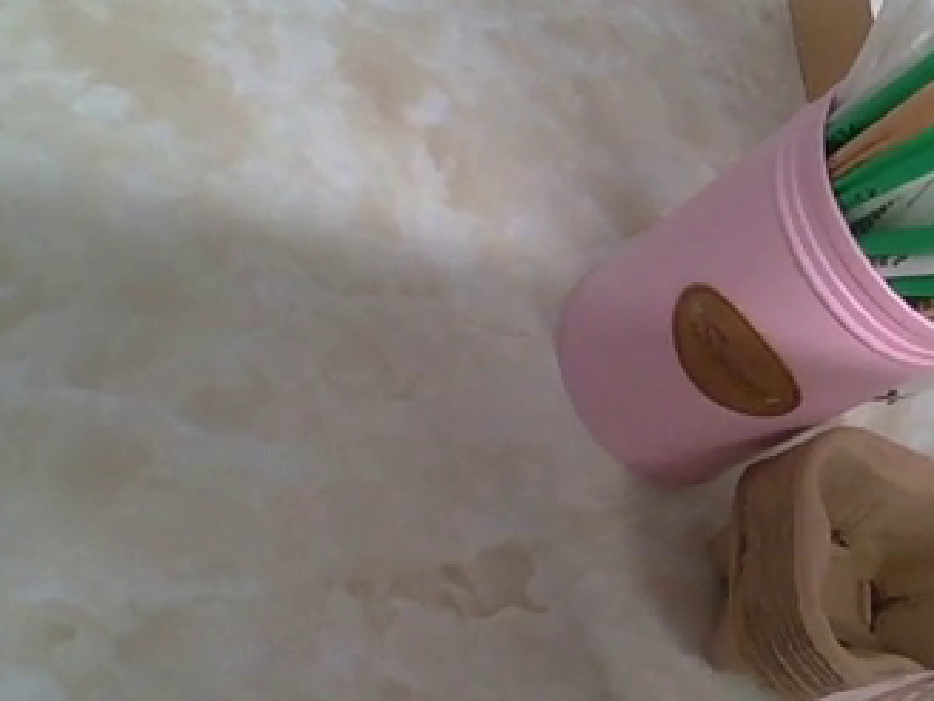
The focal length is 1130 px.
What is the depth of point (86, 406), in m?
0.350
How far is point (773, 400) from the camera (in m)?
0.405
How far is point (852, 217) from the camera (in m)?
0.359
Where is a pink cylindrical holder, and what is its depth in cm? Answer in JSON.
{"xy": [741, 323], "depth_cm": 38.9}
